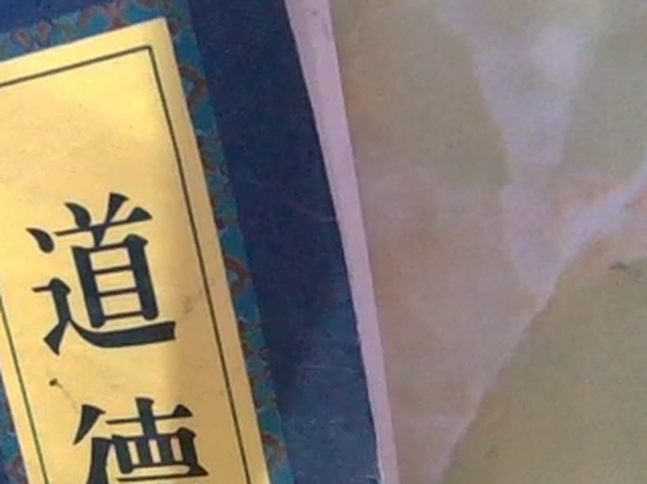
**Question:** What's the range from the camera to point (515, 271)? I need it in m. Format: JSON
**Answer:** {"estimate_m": 0.087}

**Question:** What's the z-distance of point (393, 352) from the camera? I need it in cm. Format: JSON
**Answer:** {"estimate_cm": 9.0}

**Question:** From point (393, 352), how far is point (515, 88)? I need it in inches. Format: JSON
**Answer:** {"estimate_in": 1.2}

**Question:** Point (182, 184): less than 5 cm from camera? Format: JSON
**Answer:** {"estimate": false}

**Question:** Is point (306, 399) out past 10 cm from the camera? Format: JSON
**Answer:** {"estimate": false}

